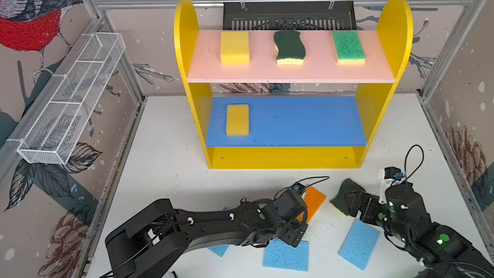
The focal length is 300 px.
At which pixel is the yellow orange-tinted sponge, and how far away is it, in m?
(237, 115), 0.946 m
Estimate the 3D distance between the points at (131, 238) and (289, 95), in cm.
91.8
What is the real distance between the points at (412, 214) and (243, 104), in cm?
58.5
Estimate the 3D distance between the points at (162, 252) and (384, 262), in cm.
63.8
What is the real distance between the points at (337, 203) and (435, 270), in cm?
36.1
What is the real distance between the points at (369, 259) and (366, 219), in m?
0.191
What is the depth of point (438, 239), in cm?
57.1
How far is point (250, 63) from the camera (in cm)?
73.4
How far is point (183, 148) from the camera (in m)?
1.072
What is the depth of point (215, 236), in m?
0.515
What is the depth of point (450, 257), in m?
0.541
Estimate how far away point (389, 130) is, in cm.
111.3
